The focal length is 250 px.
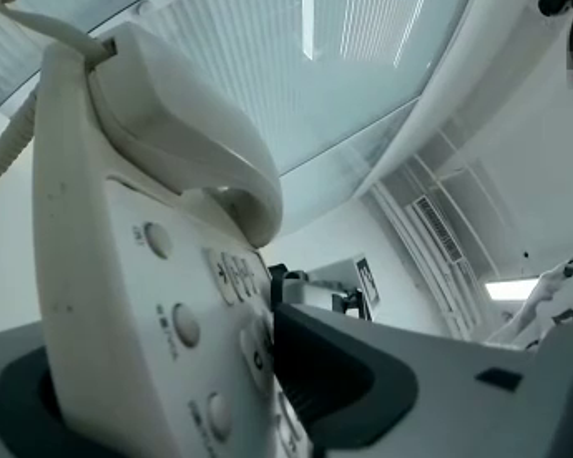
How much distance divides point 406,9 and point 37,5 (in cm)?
105.6

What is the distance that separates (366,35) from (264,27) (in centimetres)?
43.2

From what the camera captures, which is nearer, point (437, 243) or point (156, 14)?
point (156, 14)

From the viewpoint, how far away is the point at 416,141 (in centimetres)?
270.8

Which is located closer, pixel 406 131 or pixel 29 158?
pixel 29 158

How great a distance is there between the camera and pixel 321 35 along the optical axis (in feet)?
1.99

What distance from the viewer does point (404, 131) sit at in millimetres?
2033

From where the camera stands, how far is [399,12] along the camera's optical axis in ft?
2.25

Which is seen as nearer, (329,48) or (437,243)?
(329,48)

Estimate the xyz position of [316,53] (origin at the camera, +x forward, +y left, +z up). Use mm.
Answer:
(667, -119, 519)

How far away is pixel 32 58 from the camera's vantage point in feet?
0.70

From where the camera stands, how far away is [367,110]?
126.3 cm

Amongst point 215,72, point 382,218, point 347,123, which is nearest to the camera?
point 215,72

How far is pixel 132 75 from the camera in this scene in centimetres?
4.8

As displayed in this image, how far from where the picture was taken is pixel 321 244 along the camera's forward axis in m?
3.58

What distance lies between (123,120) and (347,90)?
1105 millimetres

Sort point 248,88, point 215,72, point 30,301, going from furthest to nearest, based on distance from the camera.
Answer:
point 248,88
point 215,72
point 30,301

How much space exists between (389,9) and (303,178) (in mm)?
1090

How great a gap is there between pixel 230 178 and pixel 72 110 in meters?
0.05

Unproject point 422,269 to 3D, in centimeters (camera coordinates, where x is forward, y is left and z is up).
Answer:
(344.3, -185.8, -57.2)

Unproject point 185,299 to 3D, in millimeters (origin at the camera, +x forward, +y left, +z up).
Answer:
(60, 25, -19)

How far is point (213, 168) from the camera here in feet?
0.24

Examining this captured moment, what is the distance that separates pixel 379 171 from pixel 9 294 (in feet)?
10.73
